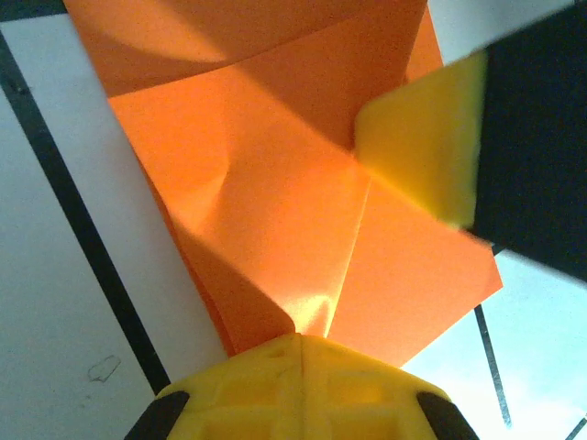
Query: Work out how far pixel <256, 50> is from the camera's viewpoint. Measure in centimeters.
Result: Around 8.7 cm
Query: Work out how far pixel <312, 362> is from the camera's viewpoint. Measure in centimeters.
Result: Around 7.5 cm
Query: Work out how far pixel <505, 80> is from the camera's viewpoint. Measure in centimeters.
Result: Around 6.1 cm
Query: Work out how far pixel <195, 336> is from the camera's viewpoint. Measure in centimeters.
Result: Around 8.3 cm
